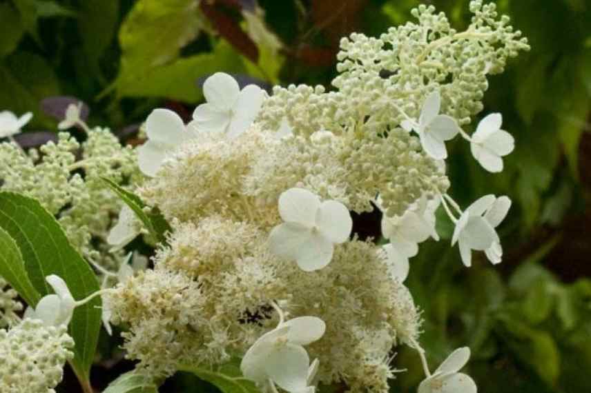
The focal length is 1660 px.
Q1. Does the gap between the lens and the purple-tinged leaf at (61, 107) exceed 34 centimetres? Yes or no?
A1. Yes.

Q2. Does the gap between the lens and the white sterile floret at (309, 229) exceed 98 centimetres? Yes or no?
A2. No.

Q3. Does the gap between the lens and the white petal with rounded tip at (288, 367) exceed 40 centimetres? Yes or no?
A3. Yes.

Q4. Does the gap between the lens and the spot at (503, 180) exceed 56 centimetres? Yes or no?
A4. Yes.

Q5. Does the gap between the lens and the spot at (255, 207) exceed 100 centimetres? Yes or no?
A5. No.

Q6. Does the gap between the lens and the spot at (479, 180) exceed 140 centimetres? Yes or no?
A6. No.

